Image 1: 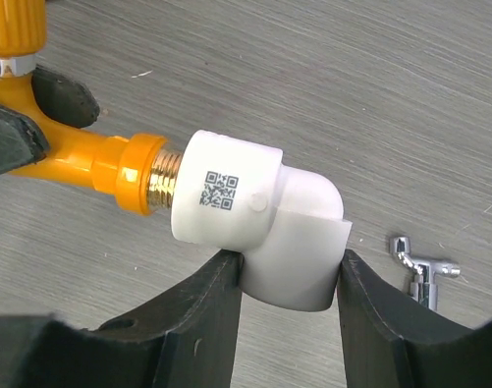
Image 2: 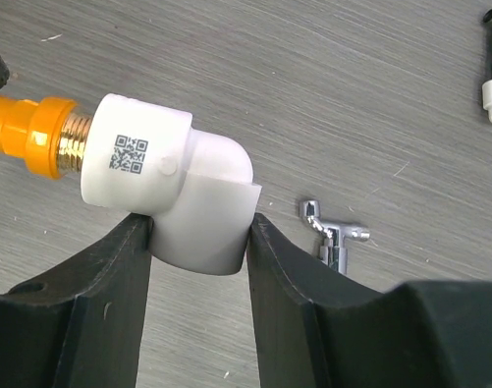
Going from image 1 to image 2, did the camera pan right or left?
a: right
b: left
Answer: a
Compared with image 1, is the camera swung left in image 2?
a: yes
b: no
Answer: b
